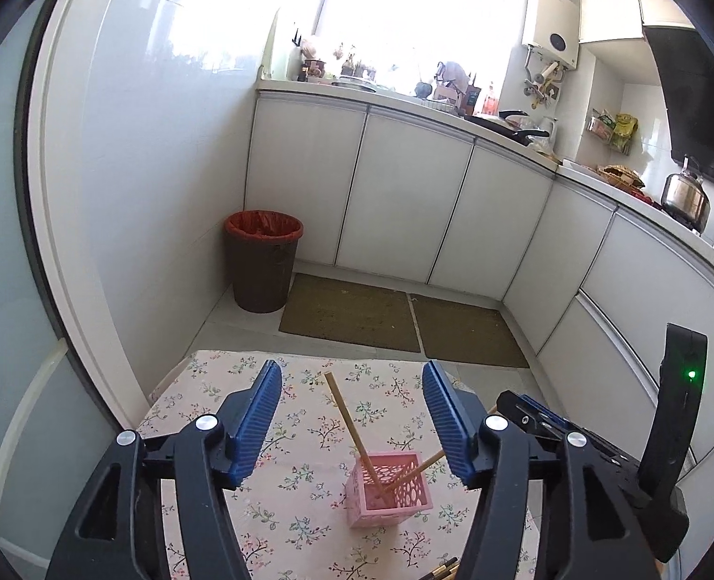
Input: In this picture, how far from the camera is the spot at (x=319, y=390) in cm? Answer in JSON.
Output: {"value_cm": 45.3}
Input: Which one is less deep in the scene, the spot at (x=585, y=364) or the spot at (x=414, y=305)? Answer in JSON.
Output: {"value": "spot at (x=585, y=364)"}
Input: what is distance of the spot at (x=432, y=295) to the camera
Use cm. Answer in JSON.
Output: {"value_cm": 128.2}
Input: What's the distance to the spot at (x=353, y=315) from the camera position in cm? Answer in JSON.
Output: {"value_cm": 108.3}
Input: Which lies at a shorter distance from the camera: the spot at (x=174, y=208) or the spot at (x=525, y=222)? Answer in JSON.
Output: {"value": "spot at (x=174, y=208)"}
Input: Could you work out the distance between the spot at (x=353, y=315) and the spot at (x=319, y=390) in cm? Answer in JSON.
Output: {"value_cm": 63.5}
